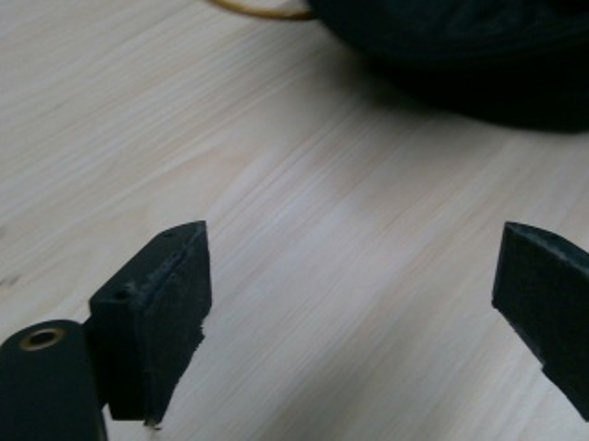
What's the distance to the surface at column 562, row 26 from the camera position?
Its depth is about 16.8 cm.
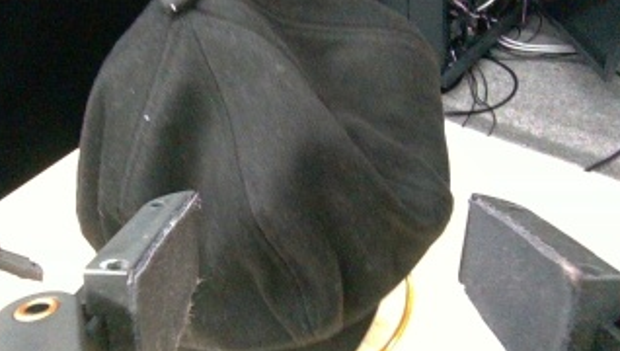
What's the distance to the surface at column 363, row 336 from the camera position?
Its depth is about 24.6 cm.
